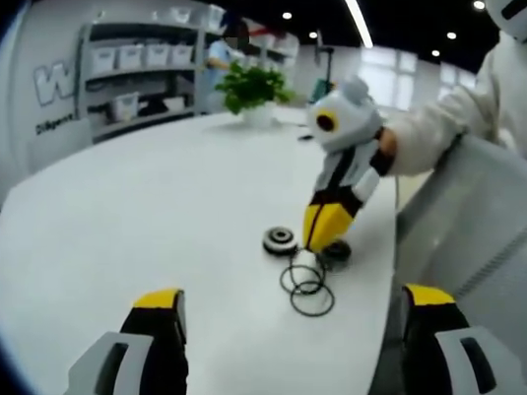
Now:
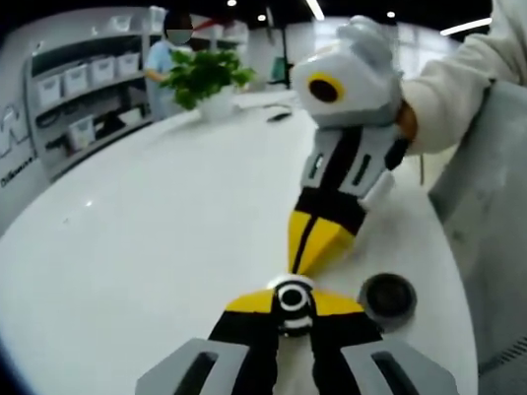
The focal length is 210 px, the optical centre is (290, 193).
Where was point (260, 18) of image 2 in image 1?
[311, 35]
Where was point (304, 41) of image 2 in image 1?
[349, 66]
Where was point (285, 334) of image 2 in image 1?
[273, 253]
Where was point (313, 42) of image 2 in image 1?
[358, 68]
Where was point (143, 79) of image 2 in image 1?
[193, 72]
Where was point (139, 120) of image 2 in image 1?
[181, 109]
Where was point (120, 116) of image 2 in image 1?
[165, 101]
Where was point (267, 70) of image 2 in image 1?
[309, 90]
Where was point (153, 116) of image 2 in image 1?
[195, 108]
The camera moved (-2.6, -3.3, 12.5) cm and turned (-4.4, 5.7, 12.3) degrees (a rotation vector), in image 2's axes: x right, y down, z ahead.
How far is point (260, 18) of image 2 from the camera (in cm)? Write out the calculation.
Match in image 1: (311, 35)
Lens distortion: too large to triangulate
Estimated depth: about 355.5 cm
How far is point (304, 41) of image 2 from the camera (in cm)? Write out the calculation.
Match in image 1: (349, 66)
Lens distortion: too large to triangulate
Estimated depth: about 390.6 cm
